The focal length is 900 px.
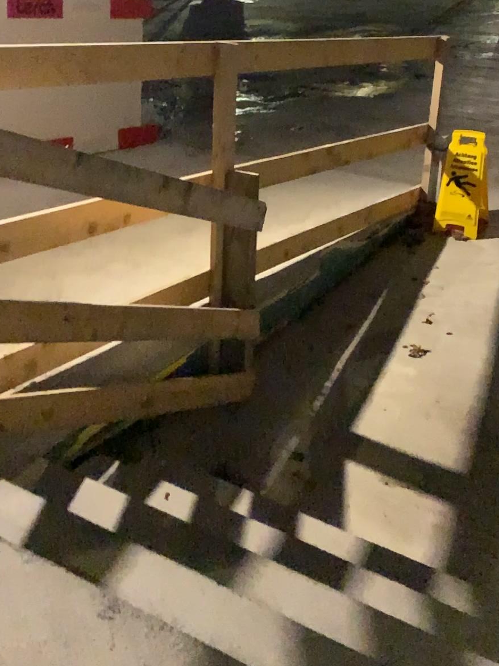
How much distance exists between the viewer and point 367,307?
4.75 metres

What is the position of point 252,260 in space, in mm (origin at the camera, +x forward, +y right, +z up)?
(4203, 12, 337)

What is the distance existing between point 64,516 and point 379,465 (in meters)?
1.59

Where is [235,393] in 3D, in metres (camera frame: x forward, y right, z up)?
(3.87, -0.06, -0.25)

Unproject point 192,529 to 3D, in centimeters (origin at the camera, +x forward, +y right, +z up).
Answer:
(265, -16, -56)

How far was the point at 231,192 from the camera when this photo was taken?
3.61 m

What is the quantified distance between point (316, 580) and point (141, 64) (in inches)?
70.3

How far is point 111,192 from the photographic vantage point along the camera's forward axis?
112 inches

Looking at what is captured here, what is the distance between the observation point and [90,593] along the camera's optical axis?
1.90 meters

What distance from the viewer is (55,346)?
2.95 m

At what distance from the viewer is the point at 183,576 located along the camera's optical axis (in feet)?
7.28

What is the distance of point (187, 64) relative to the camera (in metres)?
3.30

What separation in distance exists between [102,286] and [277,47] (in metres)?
1.32

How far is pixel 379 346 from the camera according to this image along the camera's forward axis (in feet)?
14.6

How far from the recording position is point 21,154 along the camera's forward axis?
8.17 feet
